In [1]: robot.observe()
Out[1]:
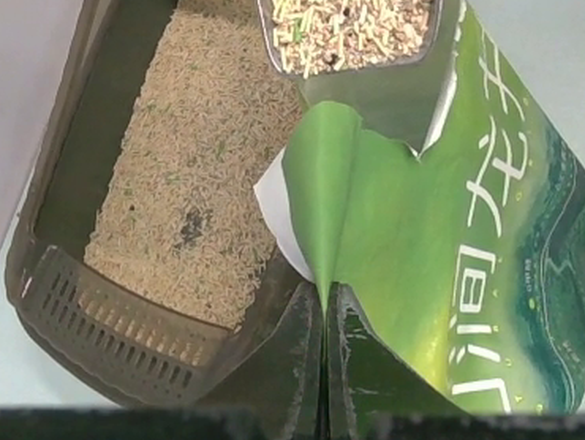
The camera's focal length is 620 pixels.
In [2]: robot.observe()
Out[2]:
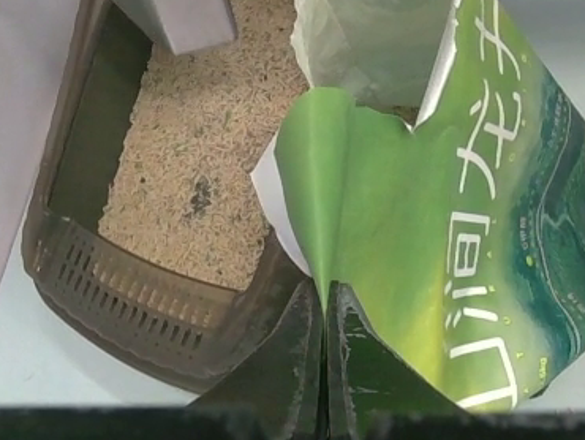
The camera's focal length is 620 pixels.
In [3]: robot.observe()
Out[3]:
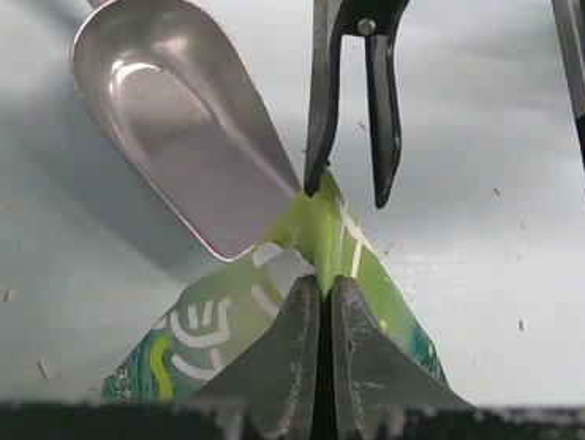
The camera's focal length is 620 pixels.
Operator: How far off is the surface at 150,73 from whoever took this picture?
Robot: 33.2 centimetres
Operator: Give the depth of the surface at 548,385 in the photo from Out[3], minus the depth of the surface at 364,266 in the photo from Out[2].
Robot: 17.4 centimetres
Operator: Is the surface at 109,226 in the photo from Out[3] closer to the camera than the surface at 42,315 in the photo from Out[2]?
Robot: yes
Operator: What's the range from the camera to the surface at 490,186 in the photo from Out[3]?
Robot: 37.4 centimetres
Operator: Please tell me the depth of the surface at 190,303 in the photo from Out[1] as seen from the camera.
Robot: 49.4 centimetres
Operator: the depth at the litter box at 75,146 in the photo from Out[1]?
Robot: 49.8 centimetres
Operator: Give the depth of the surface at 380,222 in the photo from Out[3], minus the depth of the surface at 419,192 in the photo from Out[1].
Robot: 16.2 centimetres
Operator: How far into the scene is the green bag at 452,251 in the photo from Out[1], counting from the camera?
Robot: 20.7 centimetres
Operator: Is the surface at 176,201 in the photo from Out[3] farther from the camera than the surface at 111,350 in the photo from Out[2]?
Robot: no
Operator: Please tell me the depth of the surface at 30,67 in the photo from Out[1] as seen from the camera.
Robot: 59.4 centimetres
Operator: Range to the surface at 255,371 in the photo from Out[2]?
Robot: 9.4 centimetres
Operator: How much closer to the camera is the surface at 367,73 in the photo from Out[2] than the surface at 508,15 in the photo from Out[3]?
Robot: 20.1 centimetres
